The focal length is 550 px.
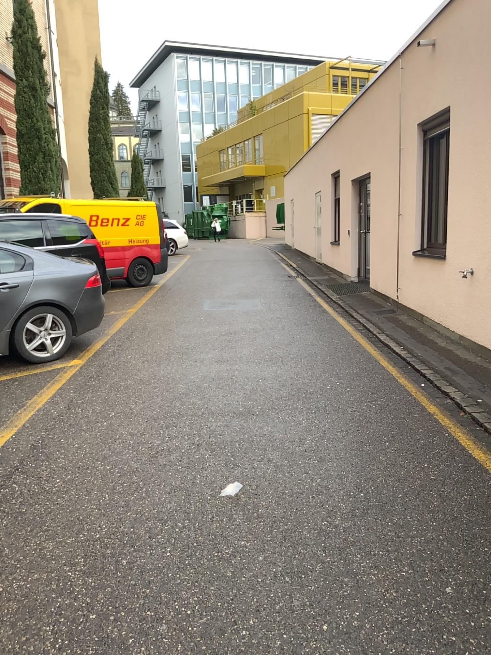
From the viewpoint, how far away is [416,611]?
218 centimetres

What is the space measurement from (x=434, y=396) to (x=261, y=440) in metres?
1.77

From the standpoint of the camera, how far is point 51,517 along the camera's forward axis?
288 cm

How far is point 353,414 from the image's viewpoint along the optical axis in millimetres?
4281

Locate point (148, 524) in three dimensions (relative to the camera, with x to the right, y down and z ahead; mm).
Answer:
(-491, 1043, 2789)

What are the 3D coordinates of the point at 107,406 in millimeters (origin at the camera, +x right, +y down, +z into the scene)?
(-1107, 699, 4410)

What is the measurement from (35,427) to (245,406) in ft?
5.25

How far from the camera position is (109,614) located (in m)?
2.19

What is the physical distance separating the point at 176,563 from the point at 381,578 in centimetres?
91

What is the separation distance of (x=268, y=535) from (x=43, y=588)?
1048 millimetres

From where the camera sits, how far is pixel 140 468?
3395 millimetres

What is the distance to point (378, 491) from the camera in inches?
123

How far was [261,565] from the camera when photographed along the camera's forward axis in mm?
2467

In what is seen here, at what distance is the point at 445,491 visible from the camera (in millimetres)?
3111

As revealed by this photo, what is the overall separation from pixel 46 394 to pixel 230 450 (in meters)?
1.93

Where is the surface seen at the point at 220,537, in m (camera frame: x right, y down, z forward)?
(-0.12, 1.06, 2.68)

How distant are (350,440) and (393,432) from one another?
1.18 ft

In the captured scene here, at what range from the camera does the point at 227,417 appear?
4191 mm
